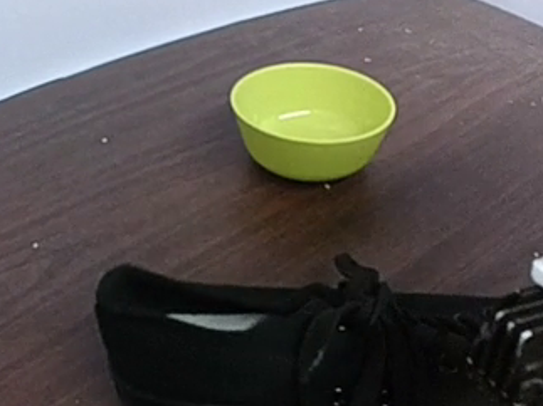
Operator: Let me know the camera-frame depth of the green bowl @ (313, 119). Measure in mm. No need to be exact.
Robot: 432
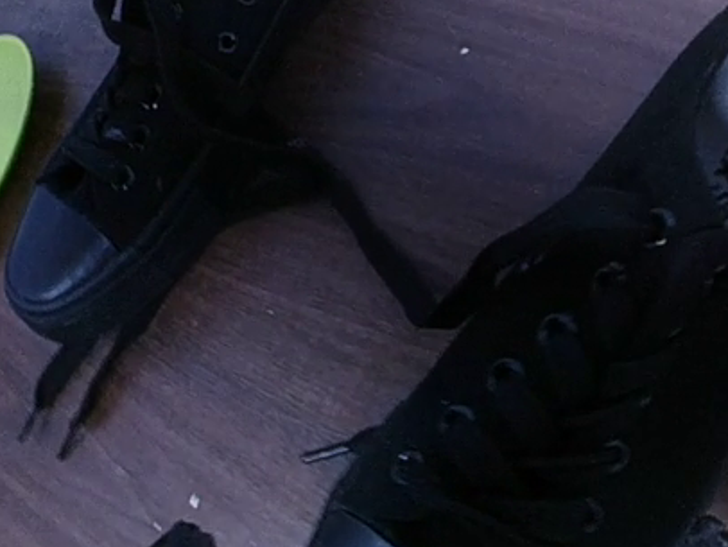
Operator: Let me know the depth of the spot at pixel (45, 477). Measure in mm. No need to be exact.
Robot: 243
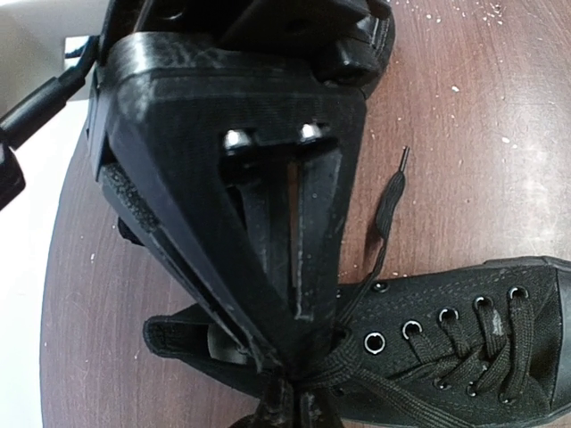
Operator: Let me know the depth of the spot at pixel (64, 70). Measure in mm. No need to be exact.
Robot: 59
